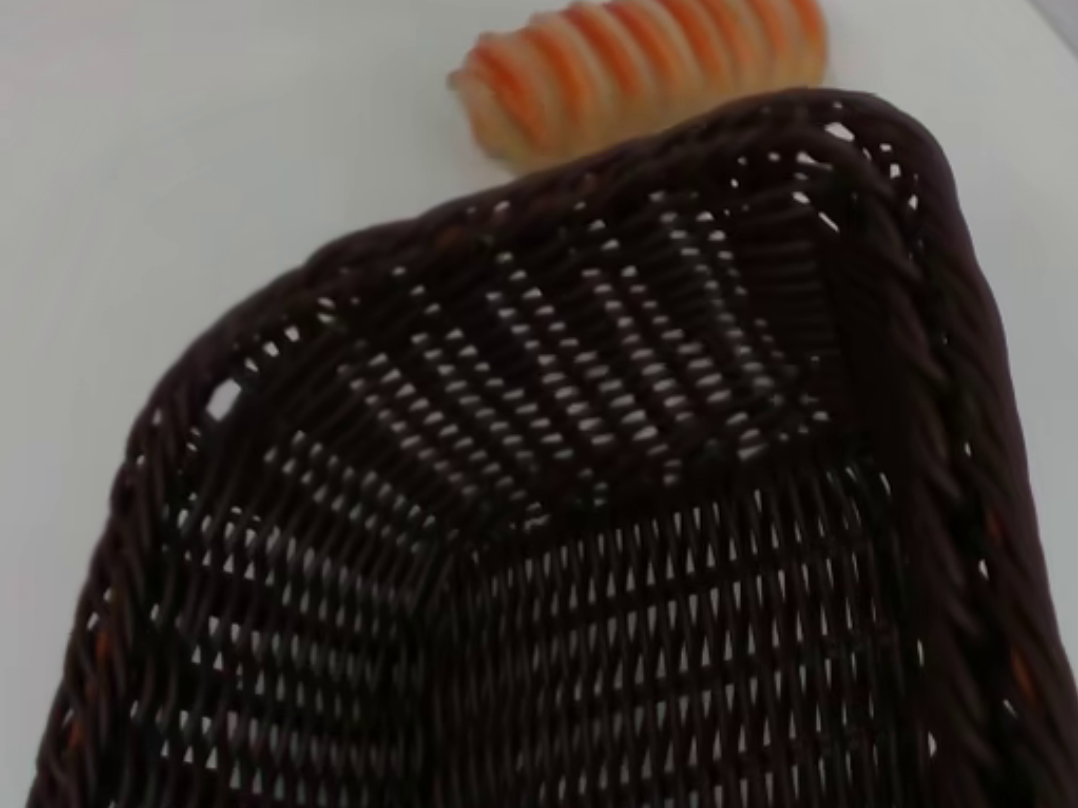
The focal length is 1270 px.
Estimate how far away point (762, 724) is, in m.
0.36
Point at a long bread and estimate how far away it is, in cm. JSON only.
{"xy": [642, 53], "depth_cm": 47.8}
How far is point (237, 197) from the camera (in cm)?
47.7
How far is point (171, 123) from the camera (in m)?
0.49
